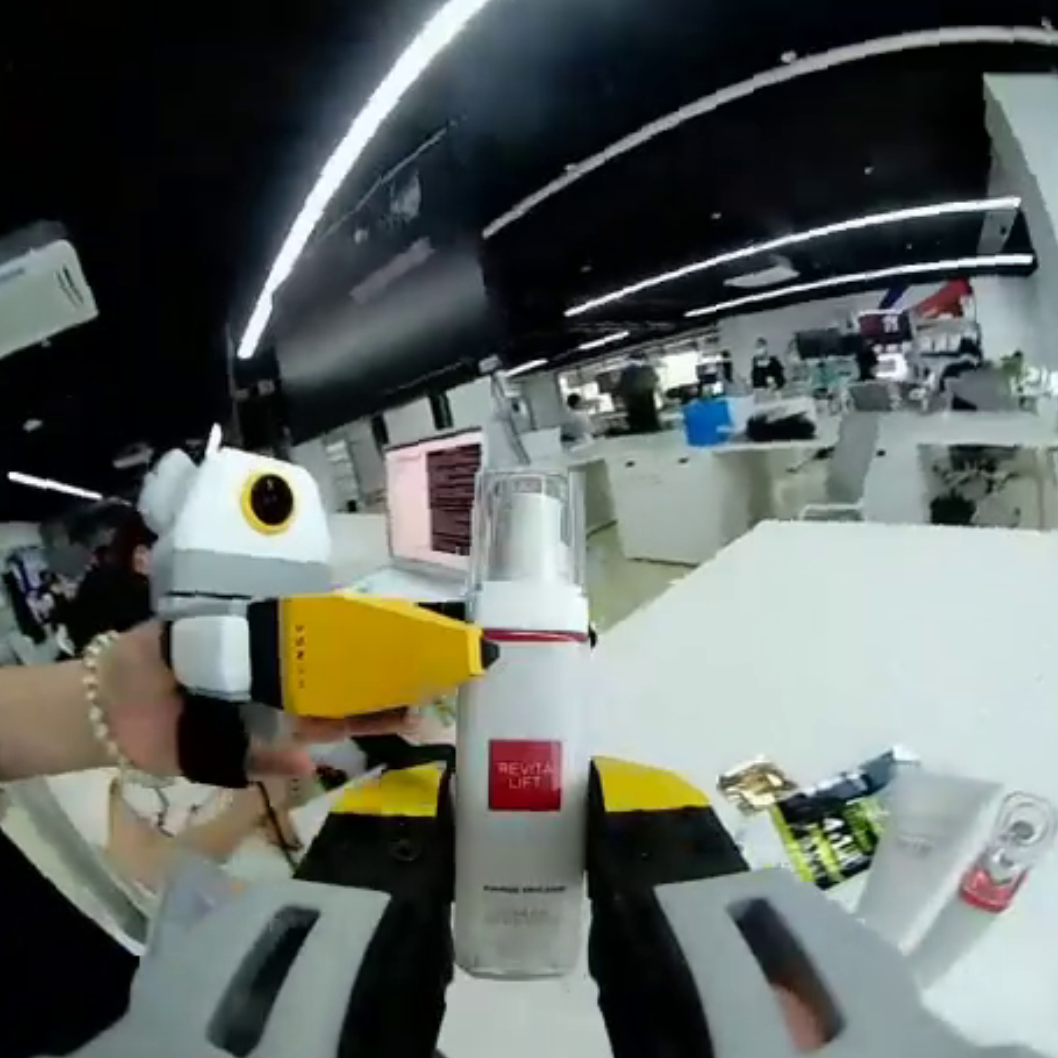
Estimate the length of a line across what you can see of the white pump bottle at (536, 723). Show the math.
Physical size ≈ 2.6 cm
Opposite edges: (459, 721), (585, 725)
Size in pixels = √((585 − 459)² + (725 − 721)²) = 126 px
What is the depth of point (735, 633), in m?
0.690
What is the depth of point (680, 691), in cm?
59.3
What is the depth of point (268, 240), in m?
2.368
